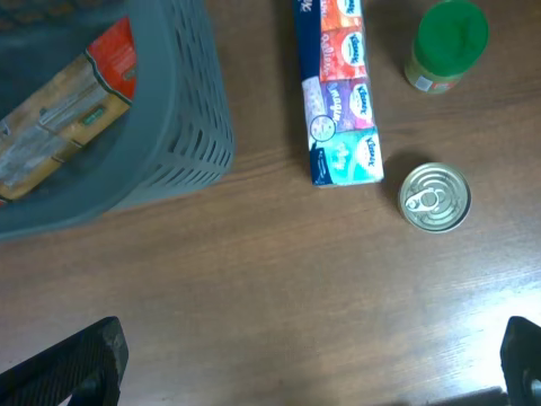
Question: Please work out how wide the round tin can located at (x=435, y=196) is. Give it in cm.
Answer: I'd say 7.4 cm.

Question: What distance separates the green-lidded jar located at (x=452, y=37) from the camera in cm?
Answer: Approximately 34.6 cm.

